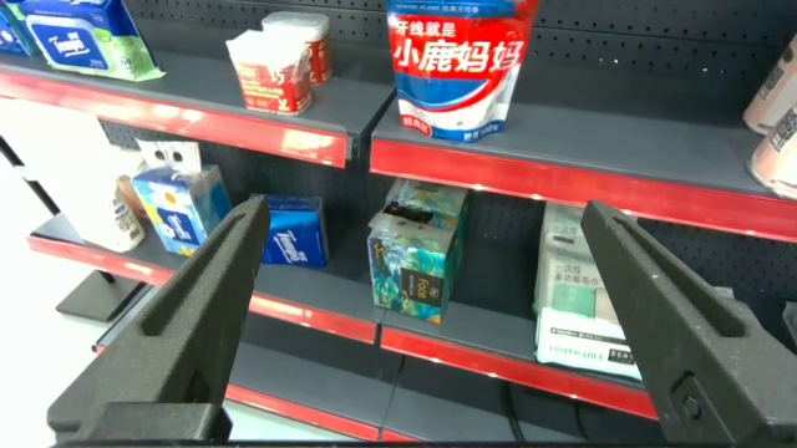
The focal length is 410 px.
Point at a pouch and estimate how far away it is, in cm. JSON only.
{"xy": [455, 62], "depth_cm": 42.0}
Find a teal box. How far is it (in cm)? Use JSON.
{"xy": [417, 255], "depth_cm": 62.9}
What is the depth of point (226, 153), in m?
0.95
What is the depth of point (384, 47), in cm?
67.5
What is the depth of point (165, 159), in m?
0.73
